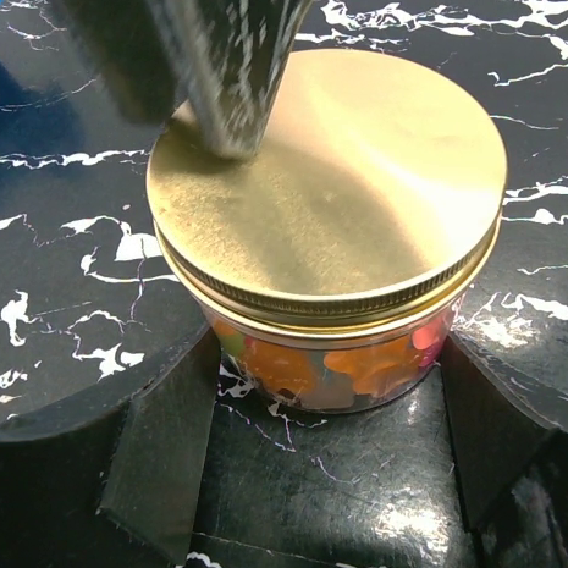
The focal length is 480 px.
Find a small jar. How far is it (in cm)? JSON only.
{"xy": [329, 254], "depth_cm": 9.1}
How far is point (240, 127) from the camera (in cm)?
9.6
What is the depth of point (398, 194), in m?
0.10
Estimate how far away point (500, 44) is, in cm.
23.9
